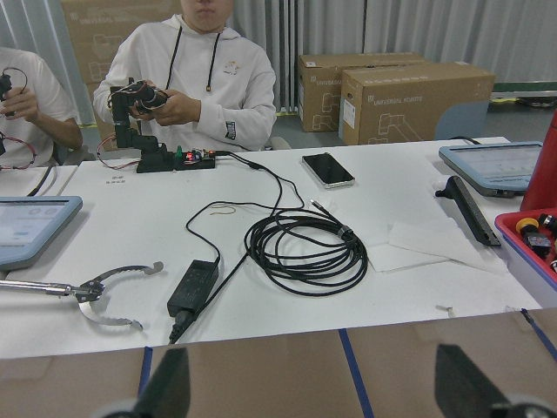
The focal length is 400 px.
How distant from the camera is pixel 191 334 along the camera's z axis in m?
0.595

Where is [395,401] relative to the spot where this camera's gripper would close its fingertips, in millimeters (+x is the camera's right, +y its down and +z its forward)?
(110, 147, 268)

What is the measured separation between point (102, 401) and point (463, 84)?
2.725 meters

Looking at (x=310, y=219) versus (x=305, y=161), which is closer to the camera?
(x=310, y=219)

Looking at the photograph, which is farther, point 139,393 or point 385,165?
point 385,165

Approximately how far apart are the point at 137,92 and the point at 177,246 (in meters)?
0.466

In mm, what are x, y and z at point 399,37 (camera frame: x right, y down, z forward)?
(944, -1351, 3194)

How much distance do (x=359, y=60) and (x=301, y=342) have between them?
2831 millimetres

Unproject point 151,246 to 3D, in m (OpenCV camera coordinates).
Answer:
(-0.245, 0.071, 0.773)

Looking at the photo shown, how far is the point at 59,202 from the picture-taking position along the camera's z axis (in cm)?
84.7

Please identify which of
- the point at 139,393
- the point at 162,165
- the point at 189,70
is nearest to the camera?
the point at 139,393

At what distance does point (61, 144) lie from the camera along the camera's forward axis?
138.3 cm

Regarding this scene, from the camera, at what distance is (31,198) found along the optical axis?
859 mm

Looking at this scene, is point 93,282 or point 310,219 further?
point 310,219

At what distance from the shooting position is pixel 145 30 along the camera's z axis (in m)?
1.298

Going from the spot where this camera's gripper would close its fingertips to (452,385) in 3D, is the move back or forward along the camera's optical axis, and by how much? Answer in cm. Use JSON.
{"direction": "back", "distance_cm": 2.9}

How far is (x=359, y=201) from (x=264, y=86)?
0.688m

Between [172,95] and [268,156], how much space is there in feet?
1.101

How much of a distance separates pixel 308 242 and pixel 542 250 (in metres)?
0.405

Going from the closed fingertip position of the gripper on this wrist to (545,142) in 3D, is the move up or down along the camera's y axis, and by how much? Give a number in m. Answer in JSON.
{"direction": "up", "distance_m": 0.184}

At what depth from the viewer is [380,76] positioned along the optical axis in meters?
2.612

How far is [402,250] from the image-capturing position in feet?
2.454

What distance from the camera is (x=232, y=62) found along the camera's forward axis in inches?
52.25

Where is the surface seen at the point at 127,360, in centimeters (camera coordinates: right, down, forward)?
(-17.9, 17.7, 47.4)

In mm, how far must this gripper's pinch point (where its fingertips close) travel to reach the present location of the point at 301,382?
319

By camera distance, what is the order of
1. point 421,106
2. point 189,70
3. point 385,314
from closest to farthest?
point 385,314, point 189,70, point 421,106

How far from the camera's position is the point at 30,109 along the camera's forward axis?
3.607 ft
